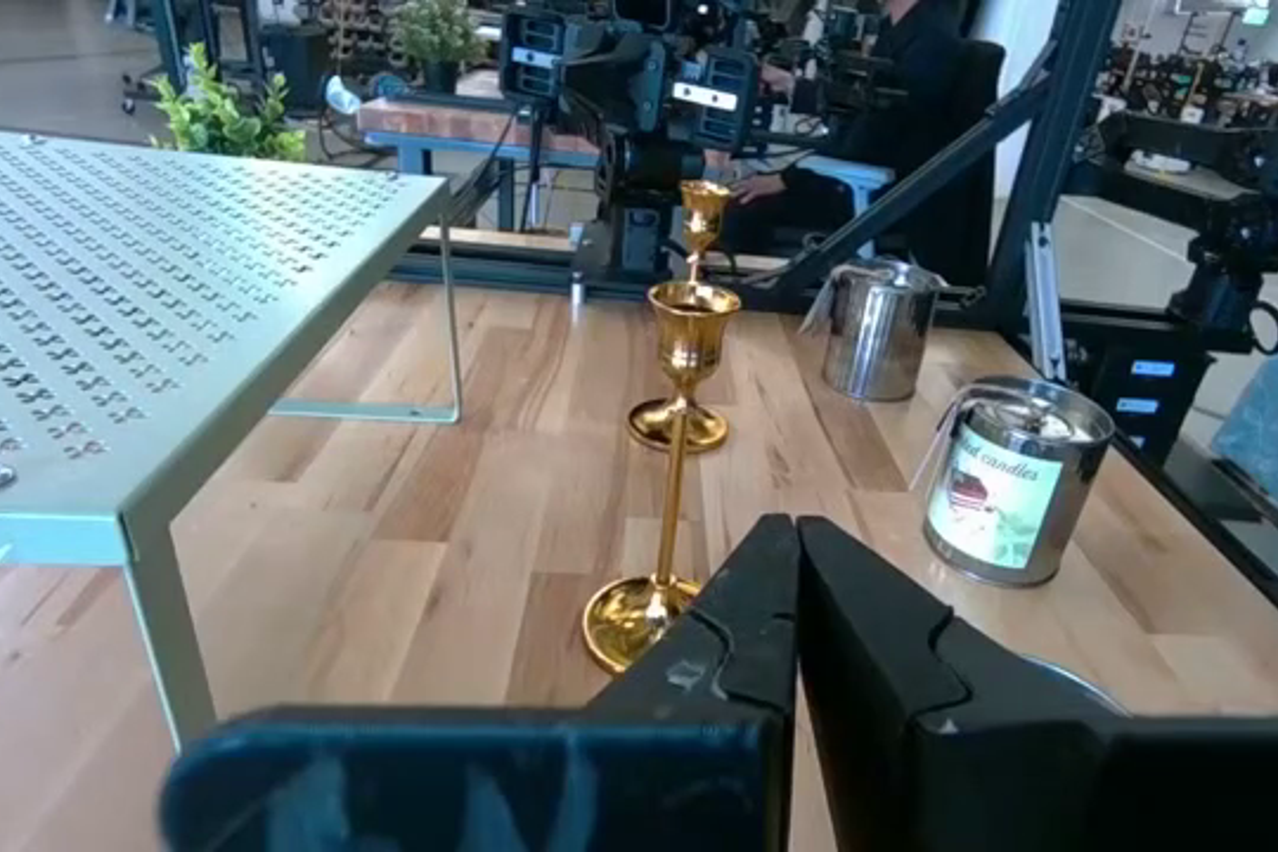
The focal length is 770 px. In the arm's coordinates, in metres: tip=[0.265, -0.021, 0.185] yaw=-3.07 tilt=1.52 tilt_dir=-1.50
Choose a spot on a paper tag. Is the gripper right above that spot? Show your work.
Paper tag: at (990, 498)
Spot straight below the gripper: below the picture
Error right in the picture ≈ 0.139 m
Error up in the picture ≈ 0.259 m
Picture right, in the arm's axes = (cos(yaw), sin(yaw)) = (cos(-3.07), sin(-3.07)) = (-0.997, -0.072)
Picture up, in the arm's axes = (-sin(yaw), cos(yaw)) = (0.072, -0.997)
Move = error right * picture right + error up * picture up = 0.139 * (-0.997, -0.072) + 0.259 * (0.072, -0.997) = (-0.120, -0.268) m
Target = tip + move = (0.265, -0.021) + (-0.120, -0.268) = (0.145, -0.289) m
Length of the move = sqrt((-0.120)^2 + (-0.268)^2) = 0.294 m
Lined up (within 0.02 m)? 0.294 >= 0.02, so no
